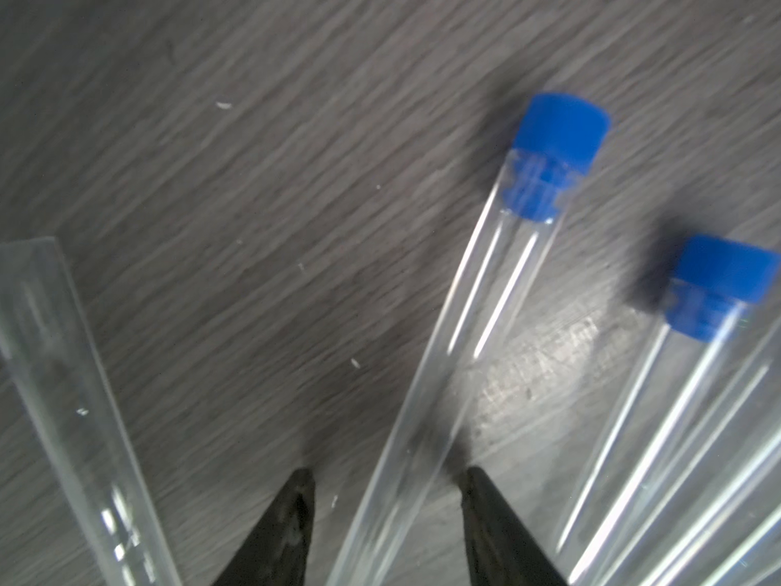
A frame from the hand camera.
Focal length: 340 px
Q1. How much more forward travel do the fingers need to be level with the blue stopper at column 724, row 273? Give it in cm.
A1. 0.5 cm

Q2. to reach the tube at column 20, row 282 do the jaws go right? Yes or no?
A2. No

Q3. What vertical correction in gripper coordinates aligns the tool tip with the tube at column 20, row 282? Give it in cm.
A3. 5.4 cm up

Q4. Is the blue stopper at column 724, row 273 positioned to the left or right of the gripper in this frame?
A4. Right

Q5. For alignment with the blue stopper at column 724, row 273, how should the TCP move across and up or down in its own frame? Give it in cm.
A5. 7.5 cm to the right, then 6.0 cm up

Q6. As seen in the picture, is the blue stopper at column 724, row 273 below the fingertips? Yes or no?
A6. No

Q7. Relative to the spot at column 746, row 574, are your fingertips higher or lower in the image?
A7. Higher

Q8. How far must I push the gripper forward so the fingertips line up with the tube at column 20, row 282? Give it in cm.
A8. 1.4 cm

